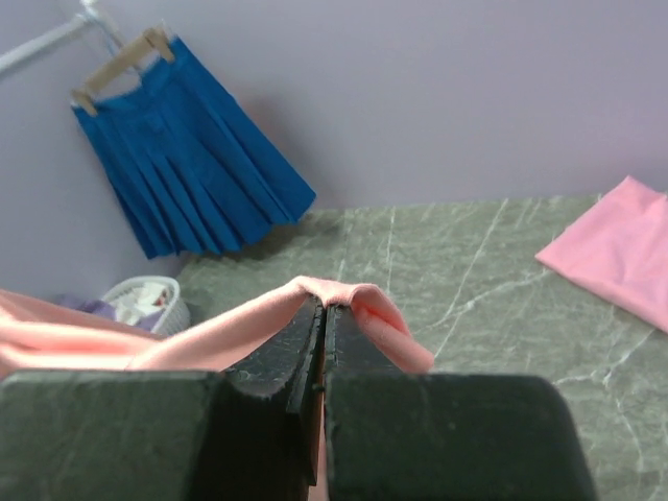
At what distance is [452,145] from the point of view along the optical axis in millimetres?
788

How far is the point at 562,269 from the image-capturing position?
655 mm

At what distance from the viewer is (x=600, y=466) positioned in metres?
0.466

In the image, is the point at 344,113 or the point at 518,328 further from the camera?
the point at 344,113

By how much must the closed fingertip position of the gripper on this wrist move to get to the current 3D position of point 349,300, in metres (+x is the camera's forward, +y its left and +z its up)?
(-0.017, -0.007, 0.002)

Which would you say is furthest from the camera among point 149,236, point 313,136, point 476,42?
point 149,236

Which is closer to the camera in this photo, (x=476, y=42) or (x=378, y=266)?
(x=476, y=42)

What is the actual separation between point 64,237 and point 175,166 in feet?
0.933

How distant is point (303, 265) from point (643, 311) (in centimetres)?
61.0

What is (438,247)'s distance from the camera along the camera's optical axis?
799mm

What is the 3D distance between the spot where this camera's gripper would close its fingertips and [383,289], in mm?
631

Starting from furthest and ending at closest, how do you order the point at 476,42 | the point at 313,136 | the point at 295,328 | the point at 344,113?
the point at 313,136
the point at 344,113
the point at 476,42
the point at 295,328

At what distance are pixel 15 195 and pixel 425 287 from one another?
2.630 ft

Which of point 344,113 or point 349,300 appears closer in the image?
point 349,300

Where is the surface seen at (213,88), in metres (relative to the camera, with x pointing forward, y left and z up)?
(0.742, 0.234, 0.291)

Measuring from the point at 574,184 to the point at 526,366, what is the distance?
1.264 ft

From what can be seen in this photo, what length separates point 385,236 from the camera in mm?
877

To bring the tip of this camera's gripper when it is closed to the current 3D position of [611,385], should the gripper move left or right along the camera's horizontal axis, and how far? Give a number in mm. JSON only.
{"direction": "right", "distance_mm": 350}

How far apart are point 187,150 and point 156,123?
0.079m

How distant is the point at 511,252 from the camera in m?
0.728

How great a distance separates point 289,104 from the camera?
2.764 ft

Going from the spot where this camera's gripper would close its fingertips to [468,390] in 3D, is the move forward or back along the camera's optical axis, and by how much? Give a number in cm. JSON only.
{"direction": "back", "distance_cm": 11.6}

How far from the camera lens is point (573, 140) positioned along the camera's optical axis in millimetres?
705

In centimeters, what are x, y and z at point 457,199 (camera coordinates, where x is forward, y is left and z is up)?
(87.5, -24.5, 10.3)

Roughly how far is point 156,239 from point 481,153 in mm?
775

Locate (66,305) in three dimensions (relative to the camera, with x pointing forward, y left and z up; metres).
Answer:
(0.853, 0.580, -0.120)

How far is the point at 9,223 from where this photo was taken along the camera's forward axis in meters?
0.776
